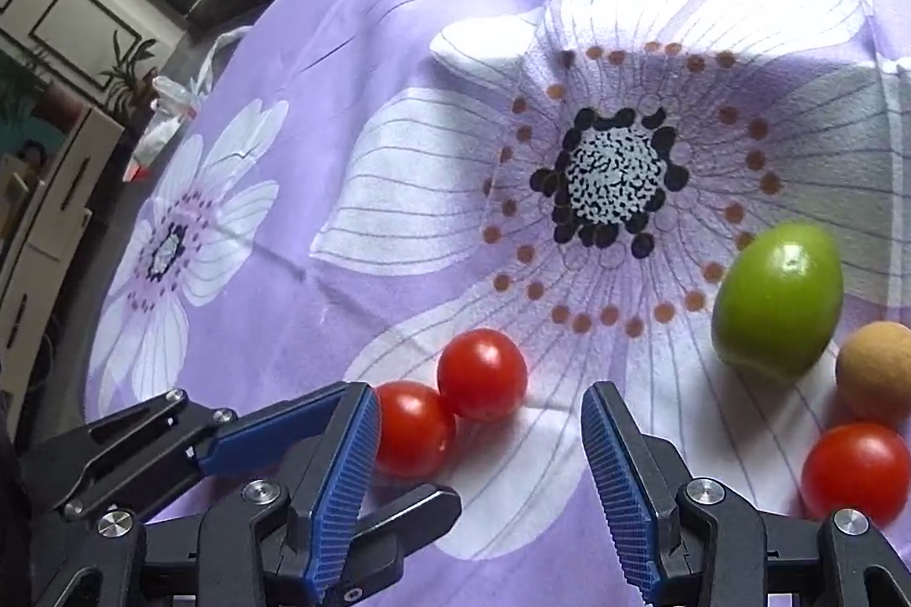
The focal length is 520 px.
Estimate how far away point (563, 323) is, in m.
0.156
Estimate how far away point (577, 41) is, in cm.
16.7
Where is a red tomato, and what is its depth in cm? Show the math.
Position in the image: (480, 368)
Endpoints: (482, 329), (482, 421)
Apparent span = 421 − 329 = 92 px
Physical span ≈ 2.7 cm
Depth = focal length × physical span / apparent span = 520 × 2.7 / 92 = 15.3 cm
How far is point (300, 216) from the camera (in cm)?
22.5
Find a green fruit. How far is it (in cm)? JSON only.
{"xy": [782, 293], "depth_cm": 10.4}
